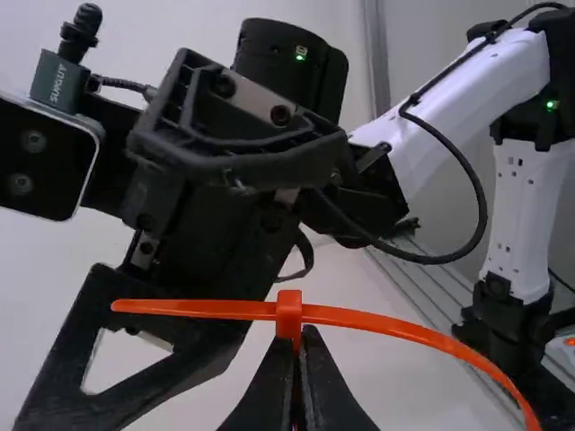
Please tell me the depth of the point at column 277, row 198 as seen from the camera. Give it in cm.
Estimated at 14.9 centimetres.
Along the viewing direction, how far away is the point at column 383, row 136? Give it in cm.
26.7 centimetres from the camera.
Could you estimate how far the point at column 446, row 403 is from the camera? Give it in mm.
It's roughly 520 millimetres from the lens.
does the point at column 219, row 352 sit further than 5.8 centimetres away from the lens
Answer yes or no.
yes
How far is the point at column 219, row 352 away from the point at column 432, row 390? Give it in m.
It's about 0.525 metres.
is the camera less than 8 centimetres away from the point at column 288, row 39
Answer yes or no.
no
